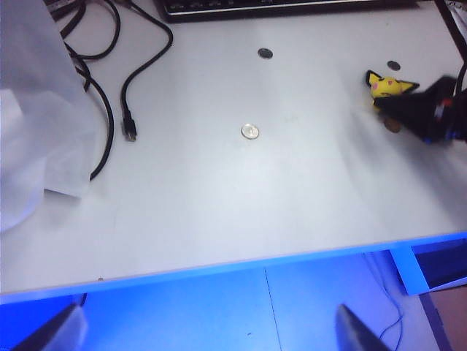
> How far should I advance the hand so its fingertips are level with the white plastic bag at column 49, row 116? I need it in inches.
Around 7.9 inches.
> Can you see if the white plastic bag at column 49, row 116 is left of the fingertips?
Yes.
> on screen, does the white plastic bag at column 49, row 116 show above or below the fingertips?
Above.
